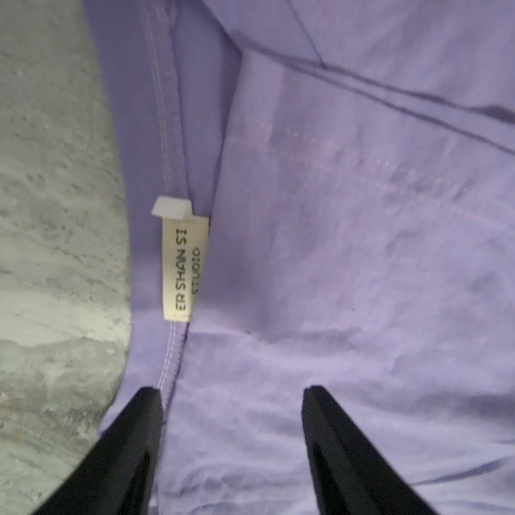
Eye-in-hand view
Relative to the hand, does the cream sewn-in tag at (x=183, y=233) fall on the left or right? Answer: left
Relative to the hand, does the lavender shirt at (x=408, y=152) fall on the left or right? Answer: right
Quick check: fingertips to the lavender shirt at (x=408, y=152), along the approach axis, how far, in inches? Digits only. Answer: 1.1
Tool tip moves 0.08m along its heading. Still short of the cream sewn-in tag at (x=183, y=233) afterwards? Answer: Nope
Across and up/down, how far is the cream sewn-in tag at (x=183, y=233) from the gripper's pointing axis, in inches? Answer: left by 0.7 / up by 1.7
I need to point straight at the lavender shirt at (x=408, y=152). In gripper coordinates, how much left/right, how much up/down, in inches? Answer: right by 2.1 / up by 2.8
